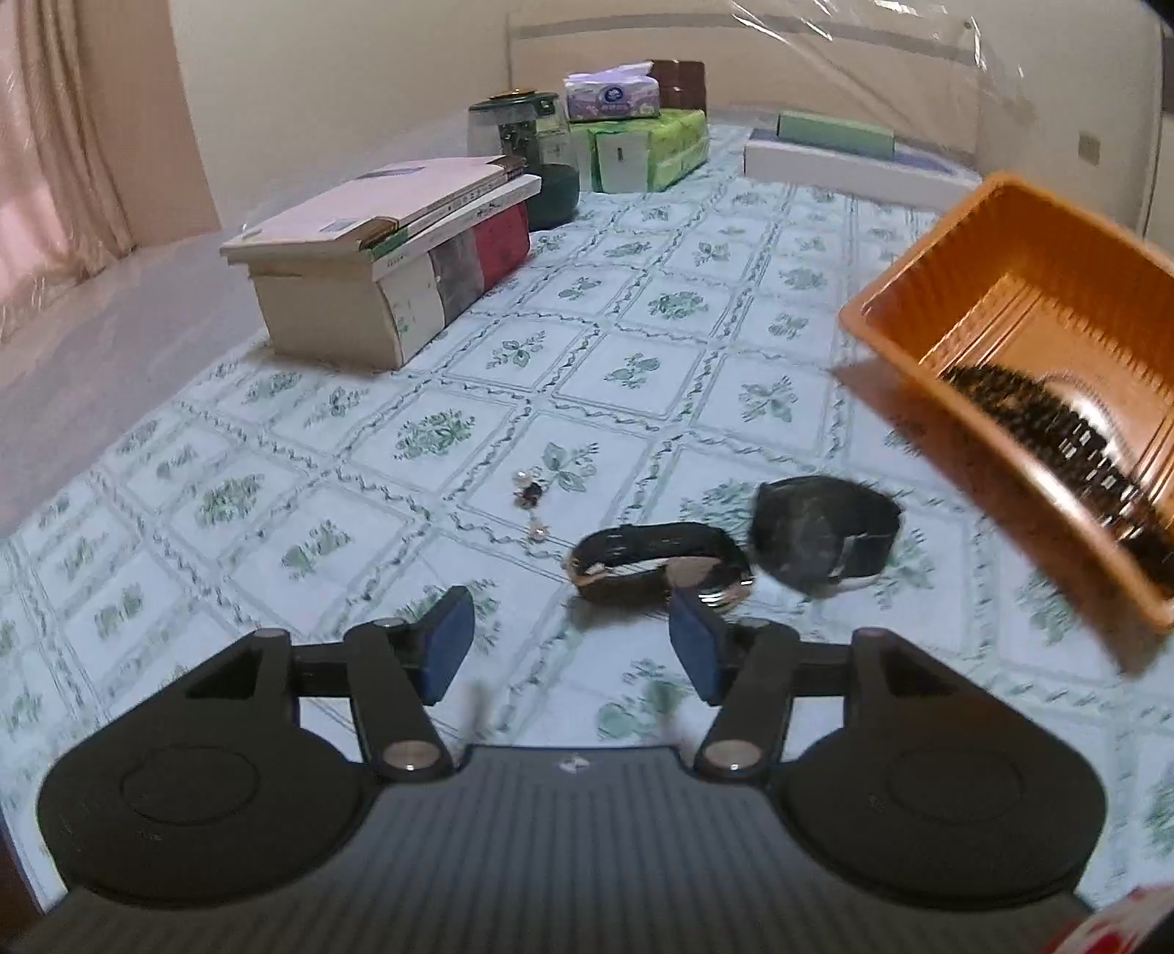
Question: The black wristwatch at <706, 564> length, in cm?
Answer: about 6.8 centimeters

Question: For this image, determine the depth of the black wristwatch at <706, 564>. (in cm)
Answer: about 19.8 centimeters

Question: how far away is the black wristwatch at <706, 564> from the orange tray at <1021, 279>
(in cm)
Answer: about 33.8 centimeters

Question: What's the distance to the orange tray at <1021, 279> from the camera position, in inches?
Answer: about 11.1 inches

